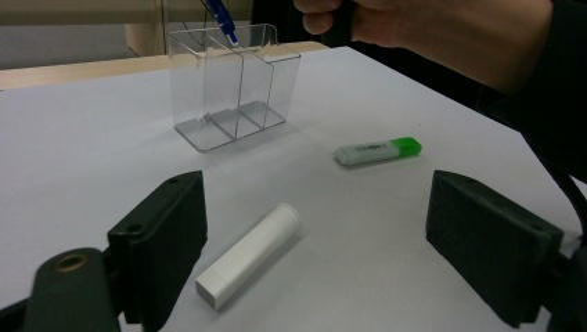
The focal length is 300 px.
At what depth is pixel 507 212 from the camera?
7.0cm

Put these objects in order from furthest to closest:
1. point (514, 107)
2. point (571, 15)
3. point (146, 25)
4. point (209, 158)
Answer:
point (146, 25)
point (209, 158)
point (514, 107)
point (571, 15)

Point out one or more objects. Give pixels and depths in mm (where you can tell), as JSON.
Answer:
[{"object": "blue pen", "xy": [223, 21], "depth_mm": 248}, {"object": "white tube", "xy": [252, 252], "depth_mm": 207}, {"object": "green-capped highlighter", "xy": [377, 151], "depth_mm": 349}, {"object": "clear organizer", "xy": [237, 90]}]

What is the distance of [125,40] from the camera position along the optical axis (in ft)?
6.81

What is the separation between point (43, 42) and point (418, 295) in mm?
2436

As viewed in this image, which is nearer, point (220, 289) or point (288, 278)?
point (220, 289)

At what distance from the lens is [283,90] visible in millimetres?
343

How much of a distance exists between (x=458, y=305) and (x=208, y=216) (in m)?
0.21

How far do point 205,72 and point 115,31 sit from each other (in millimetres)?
2432

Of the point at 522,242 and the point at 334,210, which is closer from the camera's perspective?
the point at 522,242

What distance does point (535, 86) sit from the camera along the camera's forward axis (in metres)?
0.19

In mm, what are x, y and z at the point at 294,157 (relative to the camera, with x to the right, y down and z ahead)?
(1, -10, 332)

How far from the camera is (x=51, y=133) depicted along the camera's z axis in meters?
0.29

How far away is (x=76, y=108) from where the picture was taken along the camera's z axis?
0.33 m

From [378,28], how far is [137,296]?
222mm

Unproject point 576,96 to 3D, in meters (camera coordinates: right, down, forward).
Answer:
(0.170, -0.042, 0.179)

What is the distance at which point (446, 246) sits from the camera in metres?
0.09

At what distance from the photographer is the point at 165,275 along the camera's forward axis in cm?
6.8
